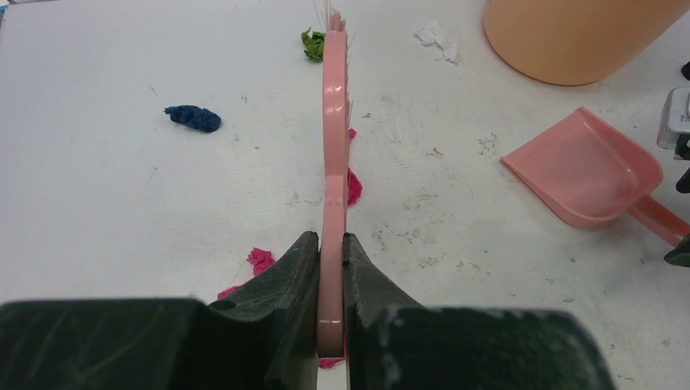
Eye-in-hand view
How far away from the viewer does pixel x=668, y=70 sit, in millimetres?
494 millimetres.
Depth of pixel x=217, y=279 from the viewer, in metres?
0.350 metres.
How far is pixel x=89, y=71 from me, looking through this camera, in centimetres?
45.0 centimetres.
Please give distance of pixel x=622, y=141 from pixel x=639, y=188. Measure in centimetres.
5.8 centimetres.
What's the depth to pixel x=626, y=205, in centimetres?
38.8 centimetres.
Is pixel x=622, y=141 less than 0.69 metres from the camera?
Yes.
